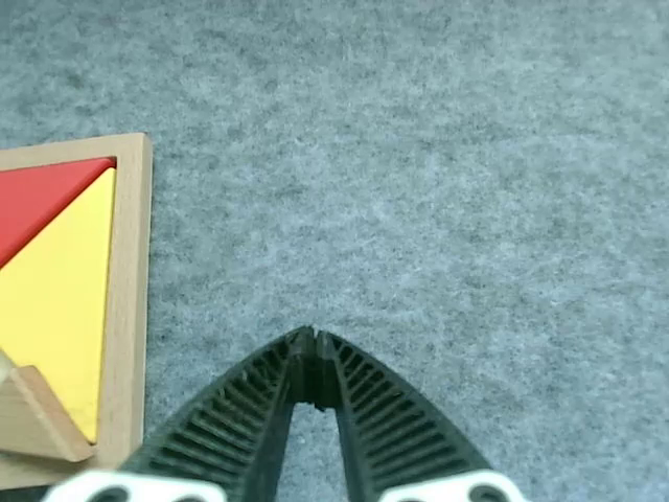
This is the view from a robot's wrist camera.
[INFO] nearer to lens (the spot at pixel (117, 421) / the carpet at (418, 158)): the spot at pixel (117, 421)
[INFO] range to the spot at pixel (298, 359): 4 inches
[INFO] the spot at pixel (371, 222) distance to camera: 7 inches
